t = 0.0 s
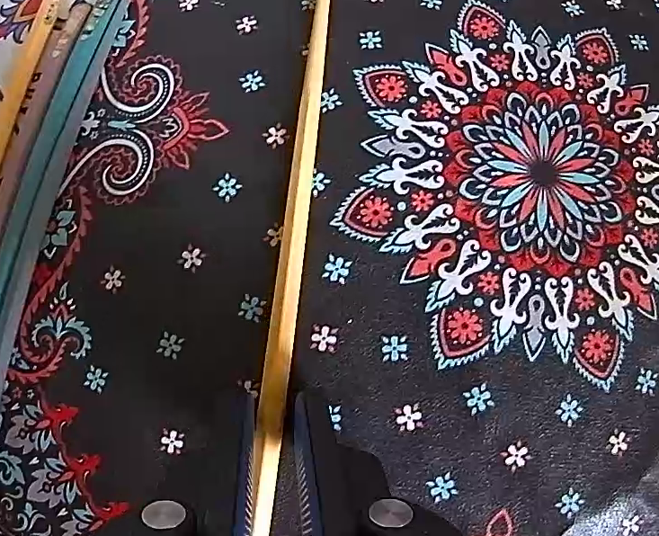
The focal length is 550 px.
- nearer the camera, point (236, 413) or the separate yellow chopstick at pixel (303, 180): point (236, 413)
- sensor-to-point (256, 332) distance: 13 cm
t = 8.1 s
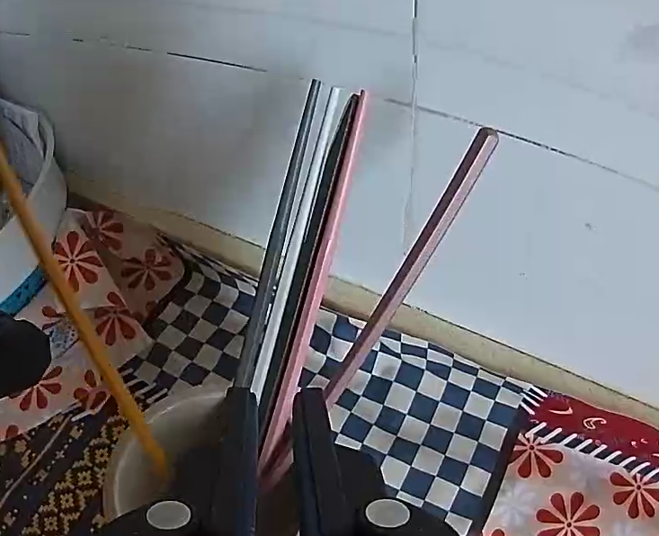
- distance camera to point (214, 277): 37 cm
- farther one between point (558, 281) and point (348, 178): point (558, 281)
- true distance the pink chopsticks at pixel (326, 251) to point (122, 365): 21 cm
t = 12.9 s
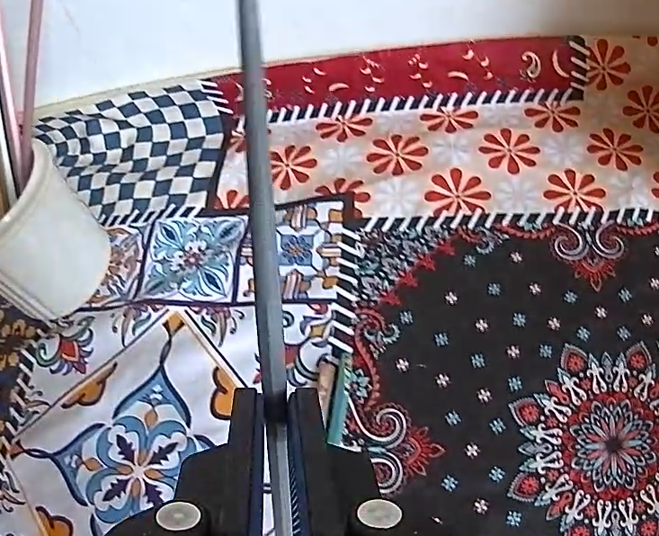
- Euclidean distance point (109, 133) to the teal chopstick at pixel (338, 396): 29 cm
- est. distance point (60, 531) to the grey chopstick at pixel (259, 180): 25 cm
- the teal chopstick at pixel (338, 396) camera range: 27 cm
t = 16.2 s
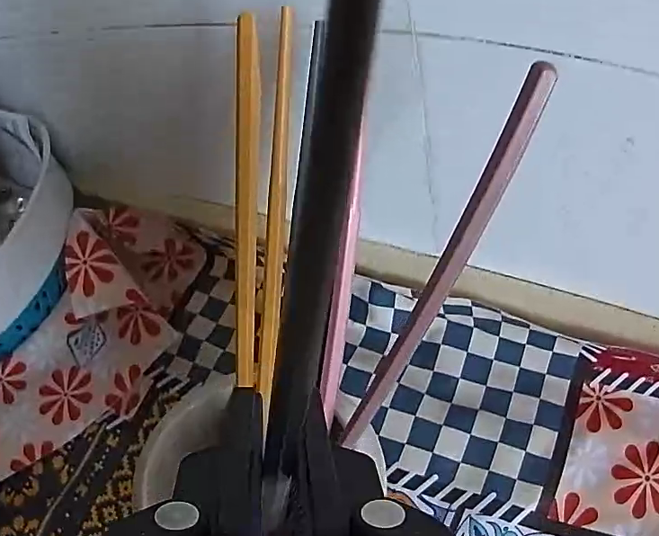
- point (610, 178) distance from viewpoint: 19 cm
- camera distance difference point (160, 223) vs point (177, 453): 16 cm
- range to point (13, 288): 28 cm
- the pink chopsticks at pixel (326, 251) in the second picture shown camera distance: 19 cm
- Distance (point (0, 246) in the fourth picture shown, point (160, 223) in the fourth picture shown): 12 cm
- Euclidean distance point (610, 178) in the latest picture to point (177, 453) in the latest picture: 19 cm
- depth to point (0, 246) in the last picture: 26 cm
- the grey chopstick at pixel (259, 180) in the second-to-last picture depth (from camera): 14 cm
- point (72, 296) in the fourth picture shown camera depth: 30 cm
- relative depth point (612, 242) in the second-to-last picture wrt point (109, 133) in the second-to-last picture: -13 cm
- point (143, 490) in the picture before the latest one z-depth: 27 cm
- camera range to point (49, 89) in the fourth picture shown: 30 cm
